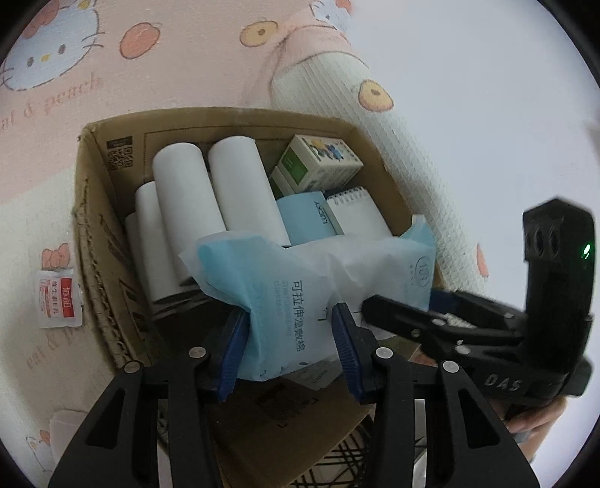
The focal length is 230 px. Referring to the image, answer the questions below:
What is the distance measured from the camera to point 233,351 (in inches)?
3.14

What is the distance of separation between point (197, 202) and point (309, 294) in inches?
3.70

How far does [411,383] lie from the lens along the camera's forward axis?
5.7 centimetres

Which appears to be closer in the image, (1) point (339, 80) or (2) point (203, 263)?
(2) point (203, 263)

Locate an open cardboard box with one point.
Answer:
(89, 225)

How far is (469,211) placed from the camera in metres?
0.240

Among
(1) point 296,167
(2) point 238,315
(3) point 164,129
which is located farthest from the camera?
(1) point 296,167

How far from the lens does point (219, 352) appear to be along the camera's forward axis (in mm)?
73

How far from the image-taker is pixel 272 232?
16.3cm

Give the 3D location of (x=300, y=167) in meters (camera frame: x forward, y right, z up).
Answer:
(0.232, 0.003, 0.086)

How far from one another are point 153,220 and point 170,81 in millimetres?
303

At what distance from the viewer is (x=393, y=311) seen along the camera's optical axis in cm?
12.8

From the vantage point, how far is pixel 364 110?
26.2 centimetres

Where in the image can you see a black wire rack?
(352, 461)

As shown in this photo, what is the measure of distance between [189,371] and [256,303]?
0.050 m

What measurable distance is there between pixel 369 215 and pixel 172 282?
212 mm

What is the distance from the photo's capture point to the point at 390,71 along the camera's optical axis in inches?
10.21

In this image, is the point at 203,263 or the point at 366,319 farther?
the point at 366,319

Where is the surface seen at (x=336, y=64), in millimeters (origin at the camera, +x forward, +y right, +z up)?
(260, 58, 275)
